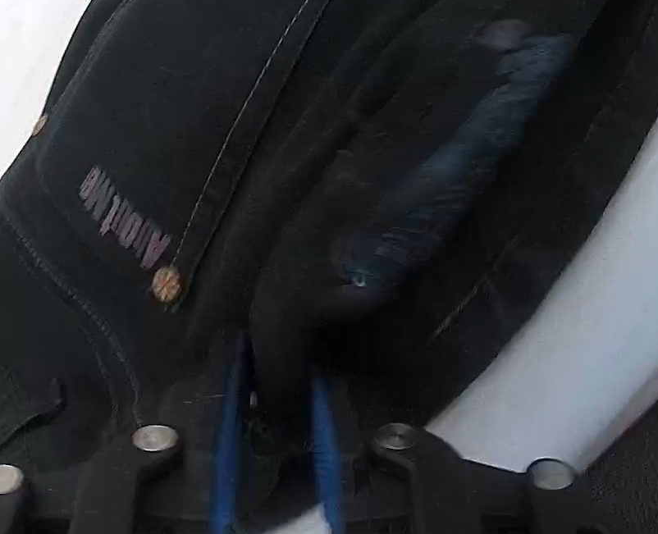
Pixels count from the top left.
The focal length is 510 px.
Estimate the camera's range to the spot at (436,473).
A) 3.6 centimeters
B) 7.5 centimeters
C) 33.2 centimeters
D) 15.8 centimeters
B)

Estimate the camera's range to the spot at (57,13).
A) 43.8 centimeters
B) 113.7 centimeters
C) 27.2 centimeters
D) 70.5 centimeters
C)

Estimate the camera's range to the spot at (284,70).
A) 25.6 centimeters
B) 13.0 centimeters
B)

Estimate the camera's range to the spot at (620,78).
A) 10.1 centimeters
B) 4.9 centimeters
A)

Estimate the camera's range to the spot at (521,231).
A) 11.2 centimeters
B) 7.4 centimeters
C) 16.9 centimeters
A)

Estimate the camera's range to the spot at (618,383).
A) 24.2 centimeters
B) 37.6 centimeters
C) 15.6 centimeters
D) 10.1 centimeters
D)

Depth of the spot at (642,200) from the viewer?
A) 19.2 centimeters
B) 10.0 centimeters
B)

